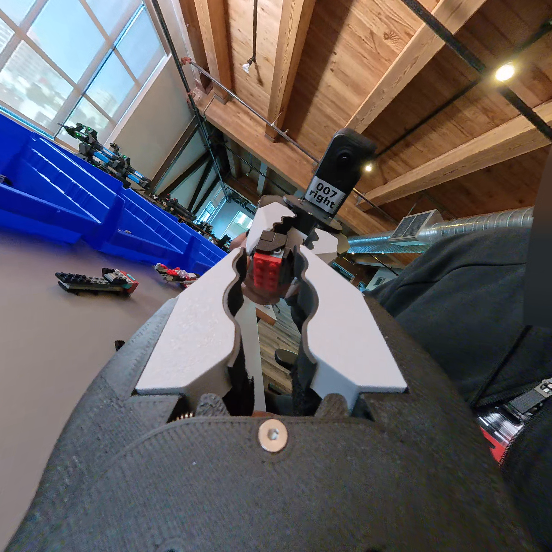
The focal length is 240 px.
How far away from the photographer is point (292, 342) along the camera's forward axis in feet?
12.797

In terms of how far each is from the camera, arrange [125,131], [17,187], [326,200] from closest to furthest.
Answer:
1. [326,200]
2. [17,187]
3. [125,131]

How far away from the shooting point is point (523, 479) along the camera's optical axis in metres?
0.162

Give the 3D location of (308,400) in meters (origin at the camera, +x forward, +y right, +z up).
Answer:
(0.333, 0.044, -0.169)

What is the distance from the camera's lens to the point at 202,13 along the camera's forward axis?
3051 millimetres

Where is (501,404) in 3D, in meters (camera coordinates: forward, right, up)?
(0.197, 0.180, -0.102)

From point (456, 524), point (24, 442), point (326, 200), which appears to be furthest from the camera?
point (326, 200)

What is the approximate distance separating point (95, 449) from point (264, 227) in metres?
0.142

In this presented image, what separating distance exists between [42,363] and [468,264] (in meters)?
0.425

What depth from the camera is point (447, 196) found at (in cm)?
366.8

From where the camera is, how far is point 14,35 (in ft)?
7.029

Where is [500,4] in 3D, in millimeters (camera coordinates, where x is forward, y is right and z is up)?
(1755, 1636, 1976)

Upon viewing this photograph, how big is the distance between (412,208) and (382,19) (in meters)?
2.731

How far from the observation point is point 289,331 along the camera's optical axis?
438.9 centimetres

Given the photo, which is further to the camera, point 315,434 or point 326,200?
point 326,200

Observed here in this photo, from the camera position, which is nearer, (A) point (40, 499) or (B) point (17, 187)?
(A) point (40, 499)

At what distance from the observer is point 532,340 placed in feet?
0.676

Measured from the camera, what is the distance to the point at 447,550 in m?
0.038

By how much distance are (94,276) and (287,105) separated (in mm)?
4776

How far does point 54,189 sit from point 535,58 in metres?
3.253

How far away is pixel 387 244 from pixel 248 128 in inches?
141.87

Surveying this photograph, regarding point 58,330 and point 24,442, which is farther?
point 58,330

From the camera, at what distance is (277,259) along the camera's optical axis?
5.56 inches
